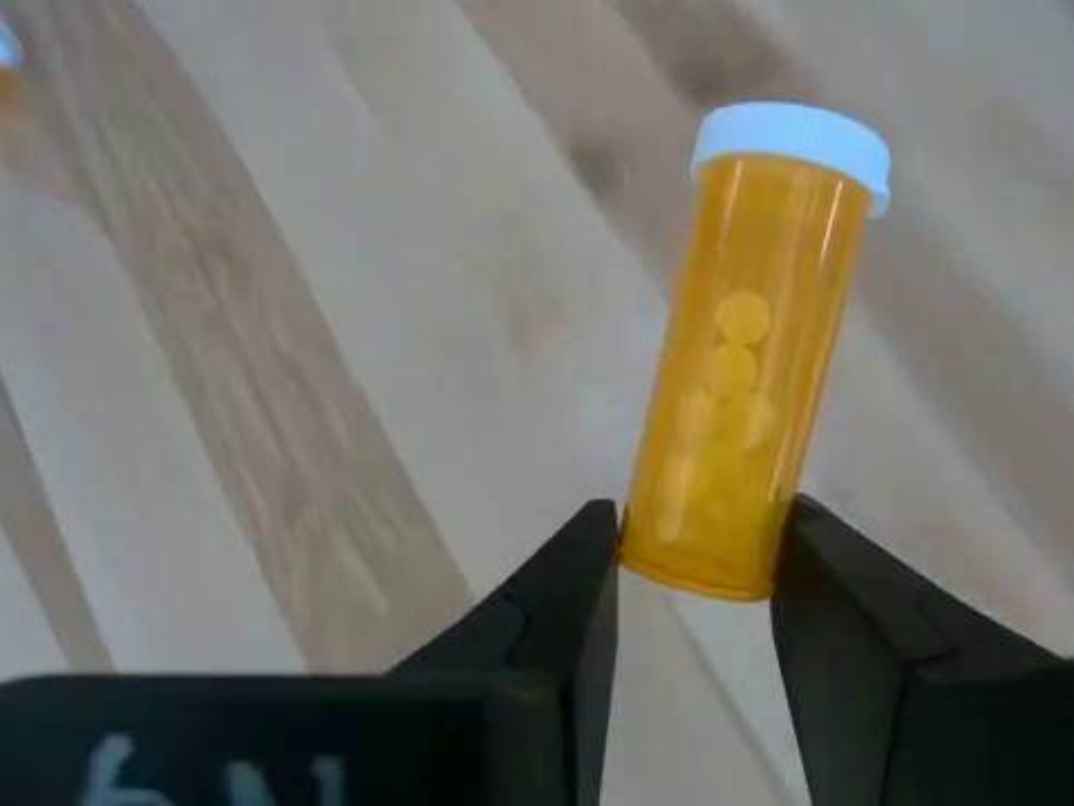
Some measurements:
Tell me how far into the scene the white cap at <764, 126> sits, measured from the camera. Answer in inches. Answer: Approx. 3.8 inches.
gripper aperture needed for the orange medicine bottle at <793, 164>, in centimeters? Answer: Approx. 2.2 centimeters.
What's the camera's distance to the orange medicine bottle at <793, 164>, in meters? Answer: Approx. 0.094 meters.
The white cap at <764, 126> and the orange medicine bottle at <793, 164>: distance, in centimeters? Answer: Approx. 0.7 centimeters.
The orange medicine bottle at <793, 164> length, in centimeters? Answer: Approx. 6.5 centimeters.
